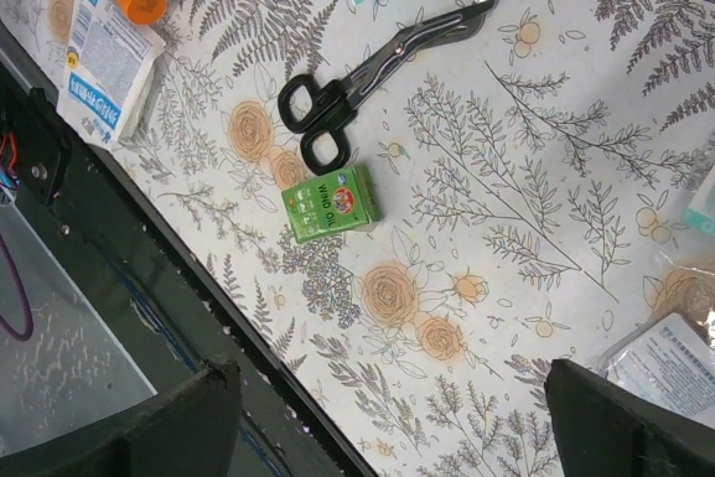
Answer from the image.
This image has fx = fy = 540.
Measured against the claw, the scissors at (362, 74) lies left.
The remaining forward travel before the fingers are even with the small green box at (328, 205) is 17.0cm.
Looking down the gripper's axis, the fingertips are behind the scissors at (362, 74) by 21.5cm.
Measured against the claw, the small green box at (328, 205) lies left.
